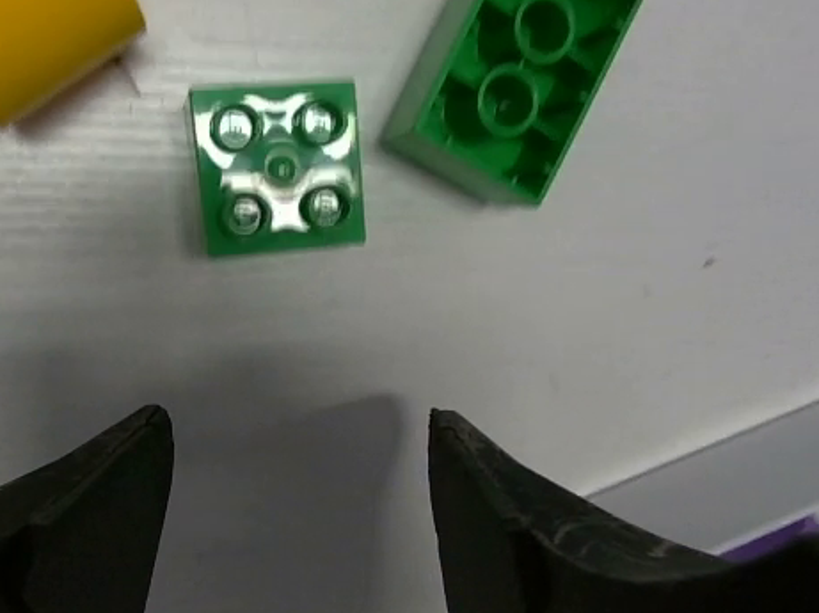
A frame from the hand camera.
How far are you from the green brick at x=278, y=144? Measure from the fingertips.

About 2.3 inches from the green brick at x=278, y=144.

